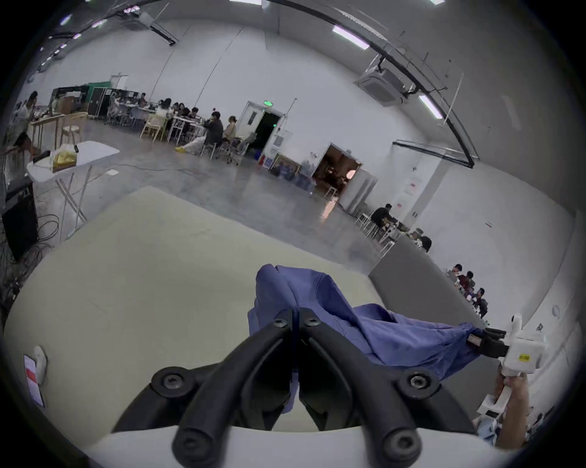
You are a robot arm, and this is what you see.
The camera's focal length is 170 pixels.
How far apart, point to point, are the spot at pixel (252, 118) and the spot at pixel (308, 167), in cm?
279.3 cm

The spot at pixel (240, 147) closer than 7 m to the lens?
yes

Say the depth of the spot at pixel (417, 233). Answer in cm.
521.5 cm

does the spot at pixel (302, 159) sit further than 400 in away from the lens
no

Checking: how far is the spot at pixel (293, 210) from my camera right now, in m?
3.719 m

